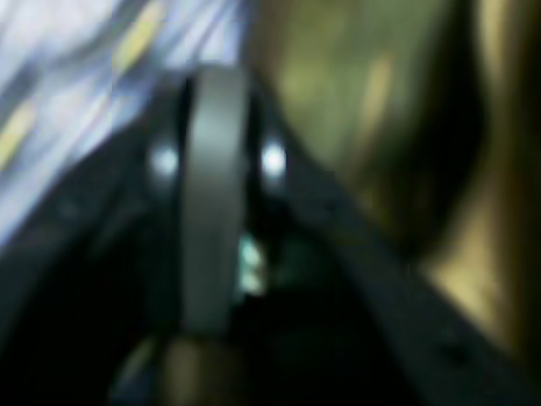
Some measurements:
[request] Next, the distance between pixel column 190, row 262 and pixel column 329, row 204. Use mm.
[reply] About 27 mm
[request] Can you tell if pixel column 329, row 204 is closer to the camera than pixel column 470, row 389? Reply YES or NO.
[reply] NO
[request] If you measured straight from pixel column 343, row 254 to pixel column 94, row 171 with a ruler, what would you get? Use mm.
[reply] About 40 mm
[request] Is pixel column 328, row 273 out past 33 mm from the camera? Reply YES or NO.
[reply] YES
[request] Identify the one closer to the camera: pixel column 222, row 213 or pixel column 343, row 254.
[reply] Pixel column 343, row 254
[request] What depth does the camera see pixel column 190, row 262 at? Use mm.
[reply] About 102 mm
